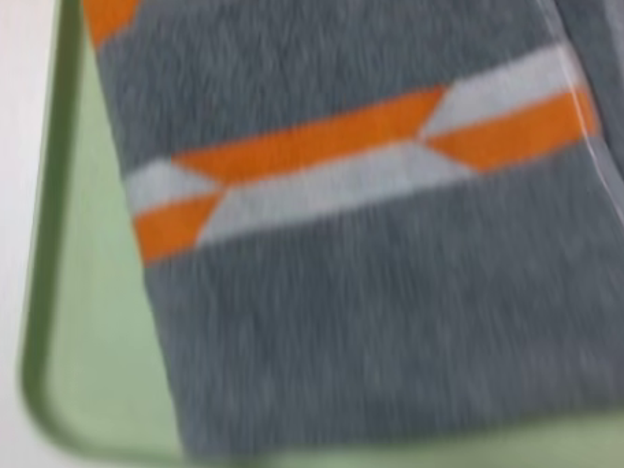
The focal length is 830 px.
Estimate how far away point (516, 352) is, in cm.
24.7
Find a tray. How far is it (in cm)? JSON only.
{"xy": [92, 370], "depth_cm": 29.7}
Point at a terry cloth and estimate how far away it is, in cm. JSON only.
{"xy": [397, 247], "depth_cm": 26.1}
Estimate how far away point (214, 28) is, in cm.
28.3
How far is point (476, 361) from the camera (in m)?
0.249
